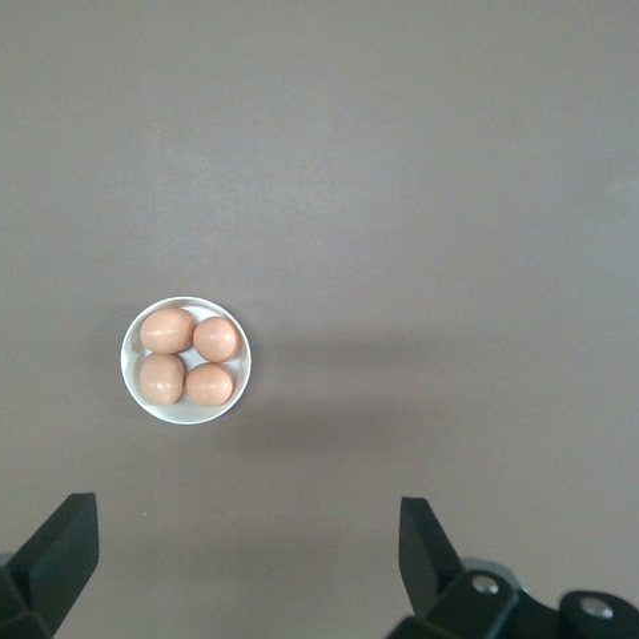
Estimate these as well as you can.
Input: Where does the bowl located at (187, 362) sit, left or right, with respect to the gripper? Not visible? Then just say N/A.
Output: Left.
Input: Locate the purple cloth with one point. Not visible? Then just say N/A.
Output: N/A
